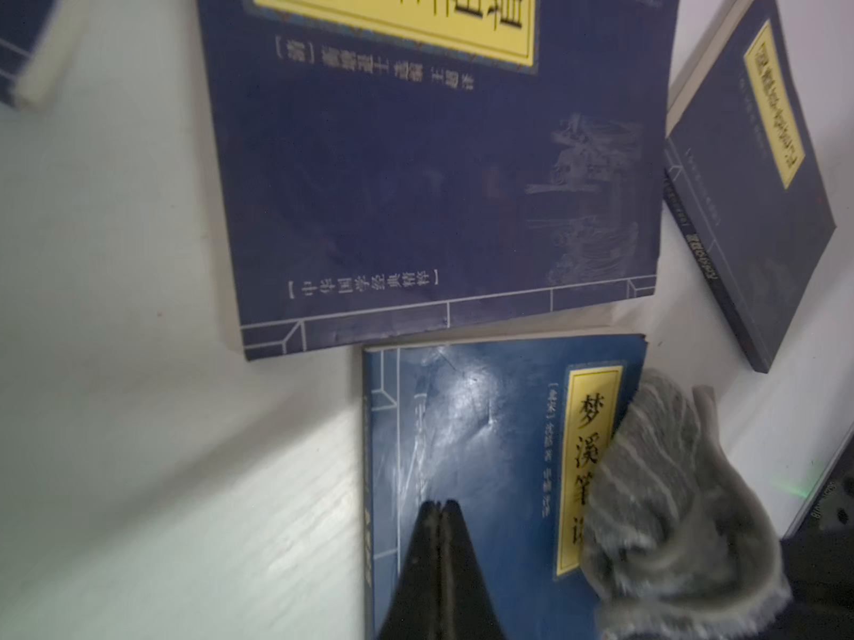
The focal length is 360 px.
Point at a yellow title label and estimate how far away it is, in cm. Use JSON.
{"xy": [762, 56], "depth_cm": 21.1}
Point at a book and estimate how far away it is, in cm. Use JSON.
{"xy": [439, 141], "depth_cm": 11.5}
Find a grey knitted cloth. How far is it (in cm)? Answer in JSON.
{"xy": [680, 558], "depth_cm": 14.5}
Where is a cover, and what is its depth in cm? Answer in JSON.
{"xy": [492, 421], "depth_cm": 14.3}
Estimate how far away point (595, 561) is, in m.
0.17
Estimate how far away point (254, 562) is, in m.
0.12
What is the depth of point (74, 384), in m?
0.09
